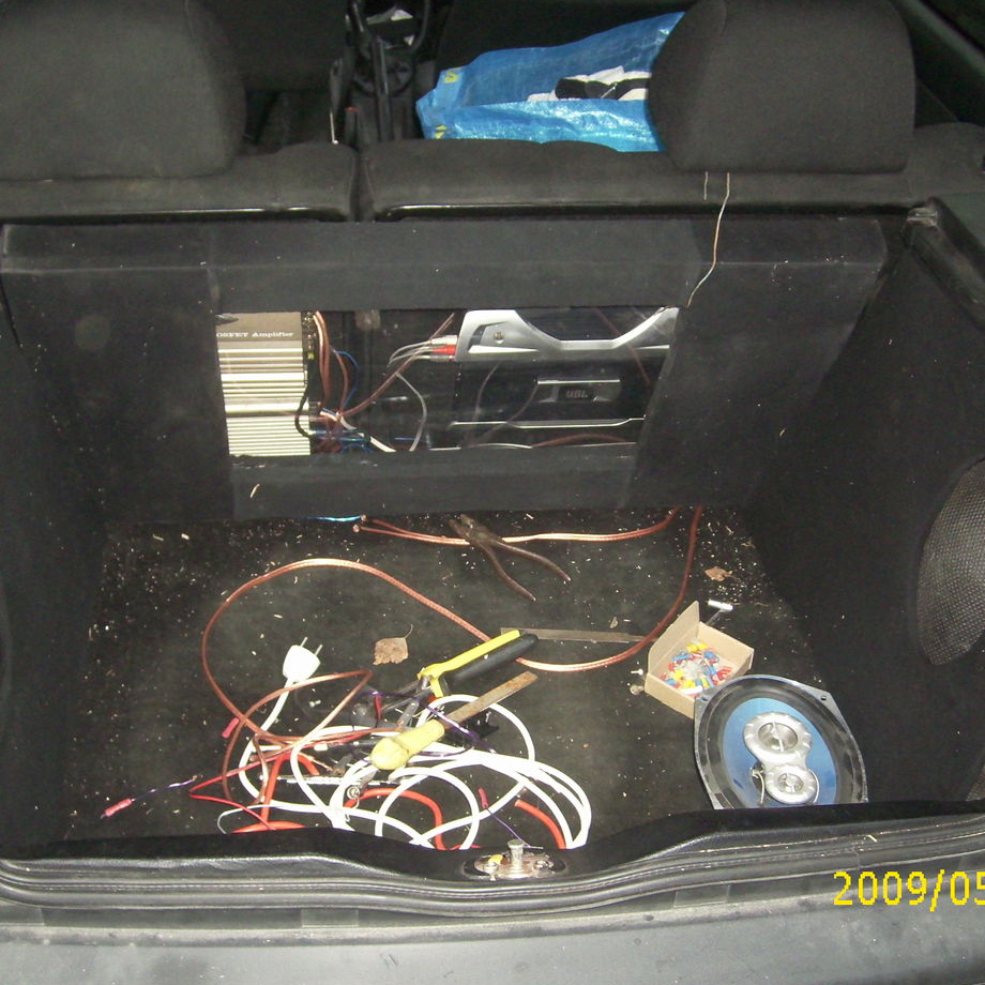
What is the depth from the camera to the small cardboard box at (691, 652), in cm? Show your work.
Opposite edges: (721, 631), (660, 702)
True size parallel to the image plane ≈ 10.7 cm
Size in pixels = √((721 − 660)² + (702 − 631)²) = 94 px
Focal length ≈ 1270 px
Depth = focal length × true size ÷ size in pixels = 1270 × 10.7 ÷ 94 = 144.6 cm
